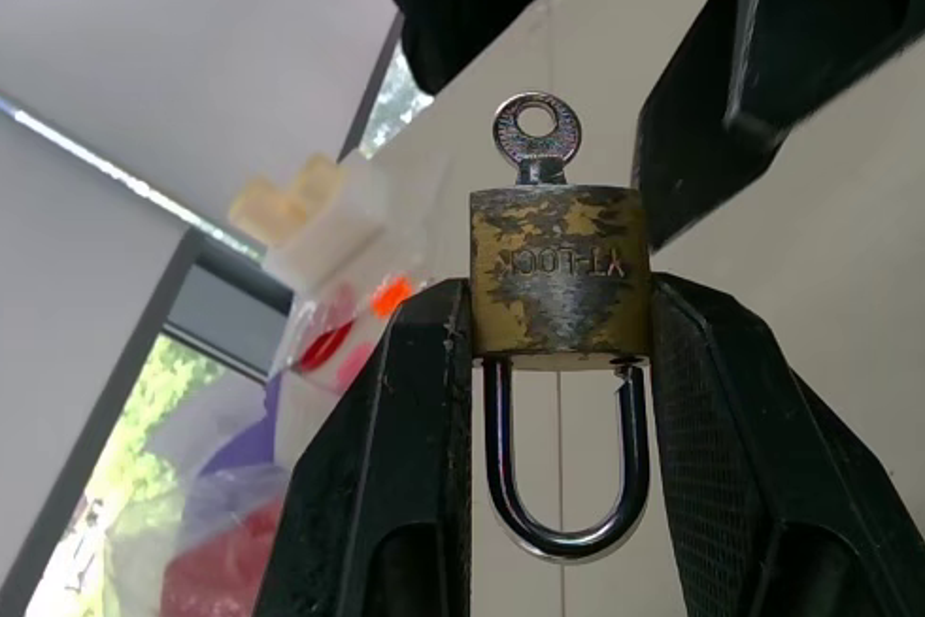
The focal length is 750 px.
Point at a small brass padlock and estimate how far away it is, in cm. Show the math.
Pixel: (559, 259)
Edges: (560, 100), (560, 561)
Apparent size = 561 - 100 = 461 px
Real size ≈ 6.5 cm
Depth = focal length * real size / apparent size = 750 * 6.5 / 461 = 10.6 cm
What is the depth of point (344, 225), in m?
0.670
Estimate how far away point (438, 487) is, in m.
0.062
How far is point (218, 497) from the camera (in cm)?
41.2
